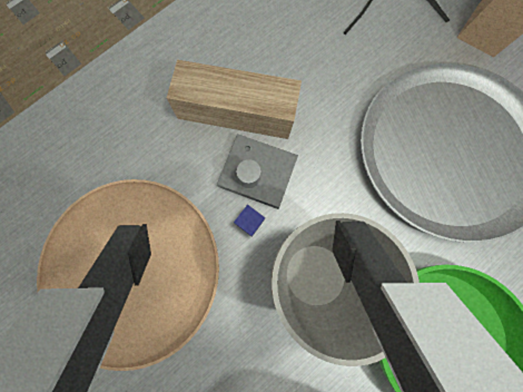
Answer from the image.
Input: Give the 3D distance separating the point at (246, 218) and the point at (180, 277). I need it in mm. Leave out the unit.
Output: 84
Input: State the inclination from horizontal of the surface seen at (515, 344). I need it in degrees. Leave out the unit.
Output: 73
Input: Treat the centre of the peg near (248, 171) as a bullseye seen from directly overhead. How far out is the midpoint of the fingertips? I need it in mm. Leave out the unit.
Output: 64
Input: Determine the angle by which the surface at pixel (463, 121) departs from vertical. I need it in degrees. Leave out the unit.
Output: 90
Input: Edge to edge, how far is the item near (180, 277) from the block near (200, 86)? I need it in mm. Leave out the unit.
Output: 74
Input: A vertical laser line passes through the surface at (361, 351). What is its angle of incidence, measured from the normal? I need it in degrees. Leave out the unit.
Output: 88
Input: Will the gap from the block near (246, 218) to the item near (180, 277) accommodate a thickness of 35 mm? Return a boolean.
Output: False
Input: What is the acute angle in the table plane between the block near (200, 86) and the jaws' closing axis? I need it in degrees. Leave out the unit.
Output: 13
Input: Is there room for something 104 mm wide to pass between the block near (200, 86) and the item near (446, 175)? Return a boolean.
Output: False
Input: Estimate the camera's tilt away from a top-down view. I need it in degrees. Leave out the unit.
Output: 10
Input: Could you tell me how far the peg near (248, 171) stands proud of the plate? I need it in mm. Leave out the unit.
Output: 25
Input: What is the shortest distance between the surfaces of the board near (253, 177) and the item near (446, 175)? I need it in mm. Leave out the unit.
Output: 61
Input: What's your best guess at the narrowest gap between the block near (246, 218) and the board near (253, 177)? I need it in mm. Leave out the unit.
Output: 8
